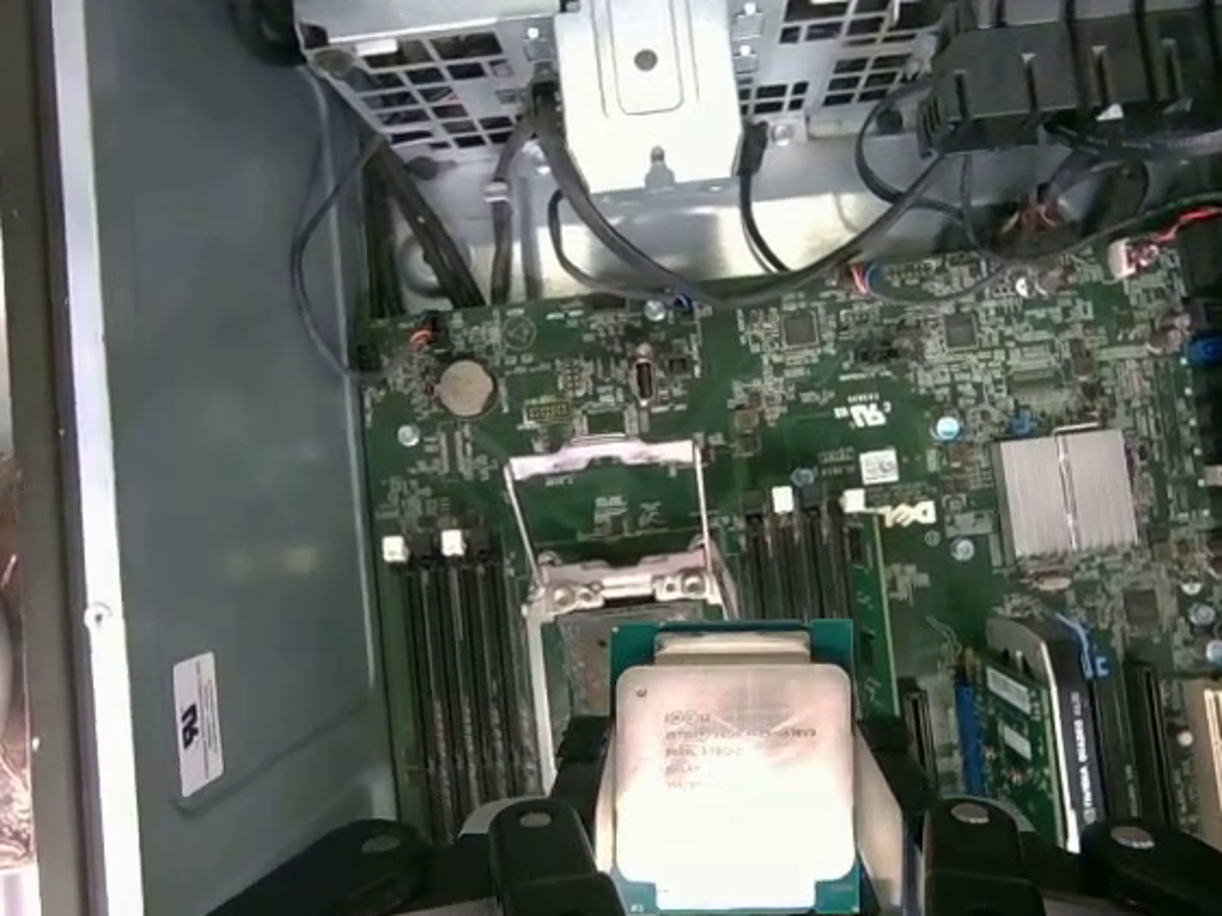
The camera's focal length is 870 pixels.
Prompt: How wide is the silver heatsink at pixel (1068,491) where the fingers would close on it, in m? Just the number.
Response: 0.046

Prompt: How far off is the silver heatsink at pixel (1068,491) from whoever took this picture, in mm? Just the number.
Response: 301

